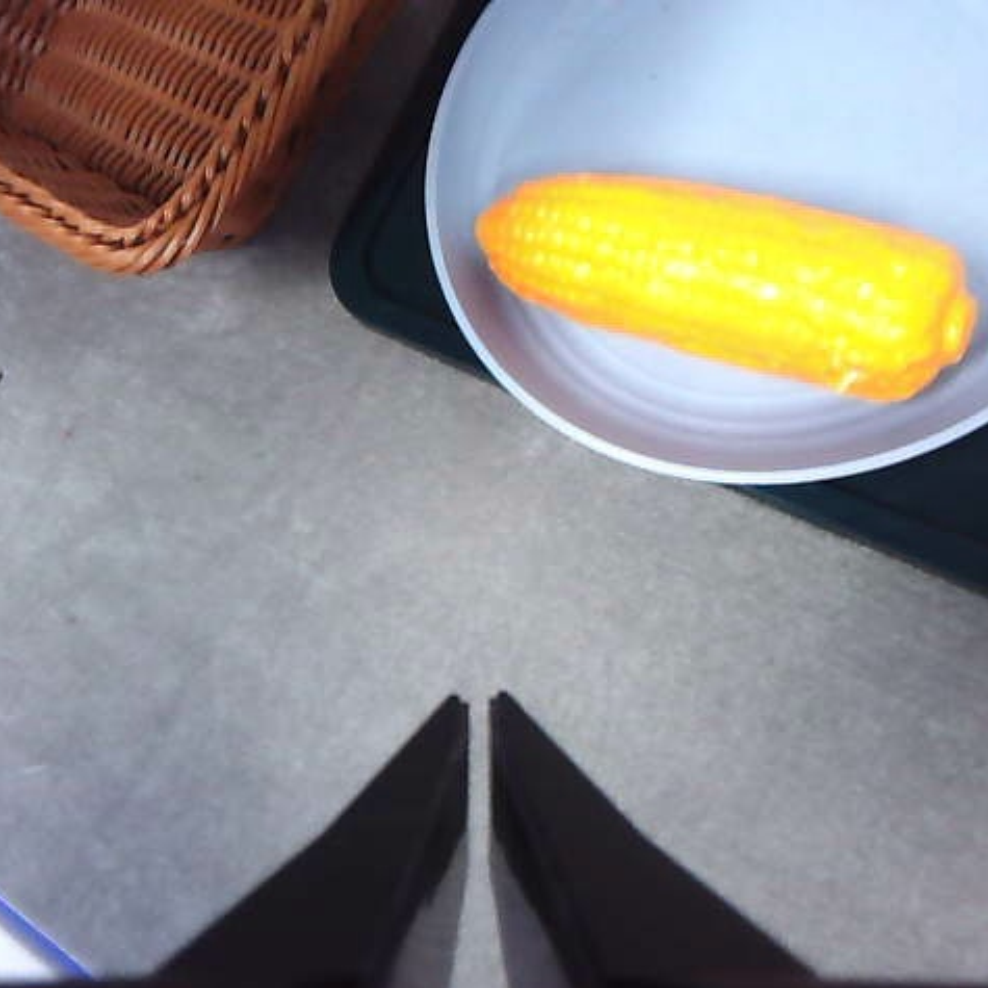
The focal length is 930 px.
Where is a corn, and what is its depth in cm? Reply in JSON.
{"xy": [731, 281], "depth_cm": 24.1}
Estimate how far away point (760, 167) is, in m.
0.29
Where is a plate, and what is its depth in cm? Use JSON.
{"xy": [791, 84], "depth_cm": 29.0}
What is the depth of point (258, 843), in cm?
29.0
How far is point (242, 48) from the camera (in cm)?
34.6
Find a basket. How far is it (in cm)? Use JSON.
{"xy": [107, 117], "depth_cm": 35.7}
